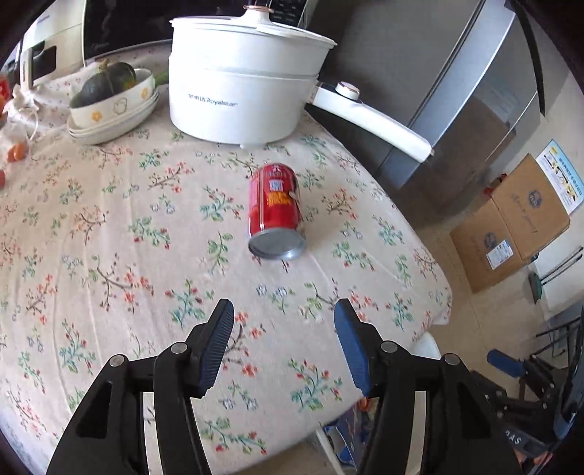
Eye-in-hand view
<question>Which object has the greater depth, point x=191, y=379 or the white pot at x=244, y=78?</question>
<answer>white pot at x=244, y=78</answer>
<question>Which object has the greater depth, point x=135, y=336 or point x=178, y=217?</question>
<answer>point x=178, y=217</answer>
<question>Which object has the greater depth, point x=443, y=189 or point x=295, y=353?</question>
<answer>point x=443, y=189</answer>
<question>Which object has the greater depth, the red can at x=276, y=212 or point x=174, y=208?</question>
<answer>point x=174, y=208</answer>
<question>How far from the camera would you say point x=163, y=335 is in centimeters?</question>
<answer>15.1</answer>
